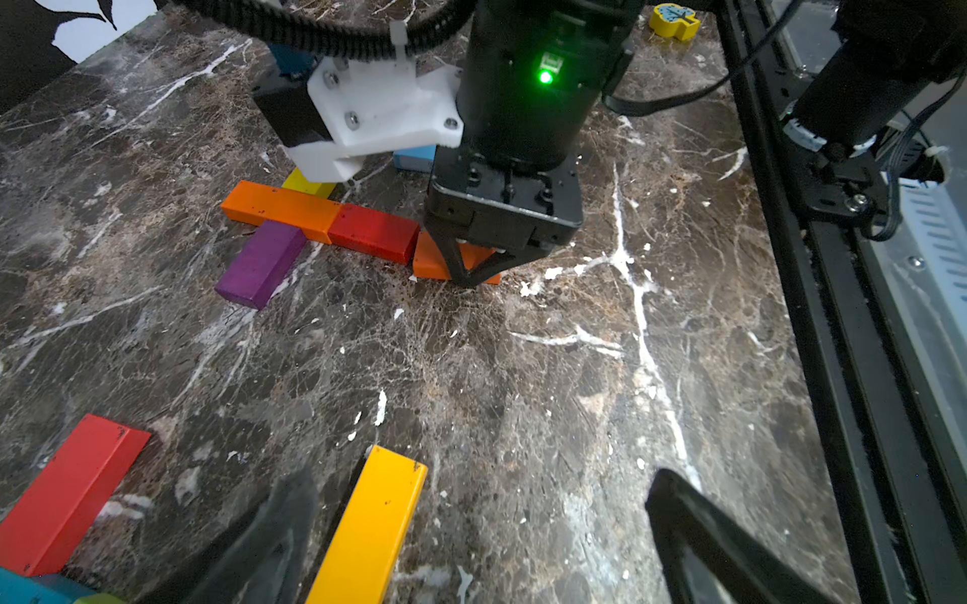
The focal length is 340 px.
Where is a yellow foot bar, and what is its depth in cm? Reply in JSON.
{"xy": [372, 524], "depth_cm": 15.7}
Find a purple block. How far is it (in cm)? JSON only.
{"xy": [260, 265], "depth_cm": 22.9}
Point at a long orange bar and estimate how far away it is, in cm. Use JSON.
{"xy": [279, 205], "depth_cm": 25.5}
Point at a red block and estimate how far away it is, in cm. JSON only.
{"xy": [374, 231], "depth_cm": 24.3}
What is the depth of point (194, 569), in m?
0.062
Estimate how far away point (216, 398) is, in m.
0.199
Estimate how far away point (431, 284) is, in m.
0.239
